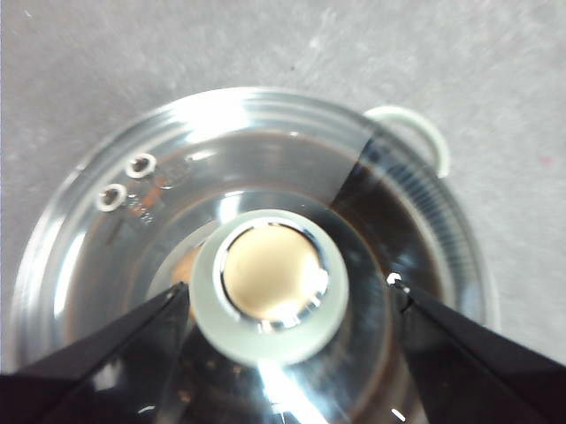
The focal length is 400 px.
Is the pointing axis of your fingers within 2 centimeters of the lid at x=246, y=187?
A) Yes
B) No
B
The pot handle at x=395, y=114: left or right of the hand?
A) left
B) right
B
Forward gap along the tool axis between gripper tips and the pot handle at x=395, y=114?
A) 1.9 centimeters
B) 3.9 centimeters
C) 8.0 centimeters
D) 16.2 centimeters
D
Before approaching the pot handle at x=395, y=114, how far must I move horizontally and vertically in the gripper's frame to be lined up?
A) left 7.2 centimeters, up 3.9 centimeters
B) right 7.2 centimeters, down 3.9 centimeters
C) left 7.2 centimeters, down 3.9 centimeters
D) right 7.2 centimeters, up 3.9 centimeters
D
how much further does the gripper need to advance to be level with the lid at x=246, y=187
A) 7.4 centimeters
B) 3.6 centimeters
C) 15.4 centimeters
C
